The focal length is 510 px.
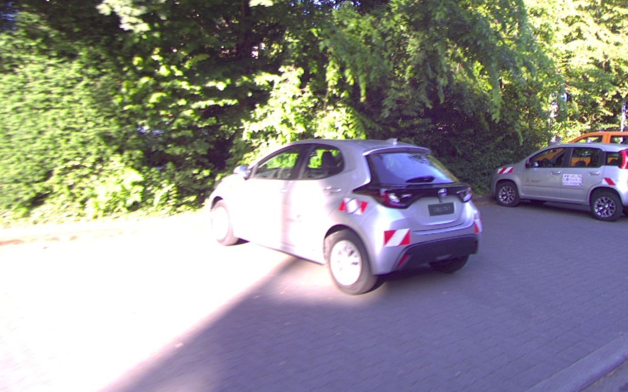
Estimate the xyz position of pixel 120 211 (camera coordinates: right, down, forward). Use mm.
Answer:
(-3055, 224, 8142)

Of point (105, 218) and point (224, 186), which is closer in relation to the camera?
point (224, 186)

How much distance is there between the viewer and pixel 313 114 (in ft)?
34.3

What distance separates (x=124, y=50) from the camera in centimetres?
774

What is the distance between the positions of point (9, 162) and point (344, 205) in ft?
15.9

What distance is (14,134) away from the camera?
7.00m

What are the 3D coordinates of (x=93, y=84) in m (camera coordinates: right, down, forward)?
(-3.39, -1.66, 7.79)

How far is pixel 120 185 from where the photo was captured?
784 centimetres

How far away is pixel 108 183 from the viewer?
7835 millimetres

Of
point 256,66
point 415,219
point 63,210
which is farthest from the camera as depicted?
point 256,66

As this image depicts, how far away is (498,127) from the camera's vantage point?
46.3ft

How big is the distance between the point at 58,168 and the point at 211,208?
7.64ft

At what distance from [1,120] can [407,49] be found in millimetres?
6587

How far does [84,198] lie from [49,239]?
1.32 meters

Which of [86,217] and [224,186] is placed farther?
[86,217]

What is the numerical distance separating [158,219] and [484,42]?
5.74 meters

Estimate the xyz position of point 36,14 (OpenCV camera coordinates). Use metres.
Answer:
(-3.86, -2.43, 6.95)

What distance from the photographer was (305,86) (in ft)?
33.4

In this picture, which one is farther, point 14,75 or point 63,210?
point 63,210

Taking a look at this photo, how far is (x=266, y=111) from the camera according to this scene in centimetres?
1020

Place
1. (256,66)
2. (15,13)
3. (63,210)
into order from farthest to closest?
(256,66) > (63,210) > (15,13)

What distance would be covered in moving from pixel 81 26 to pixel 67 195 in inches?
96.0

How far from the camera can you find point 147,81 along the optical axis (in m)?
8.05
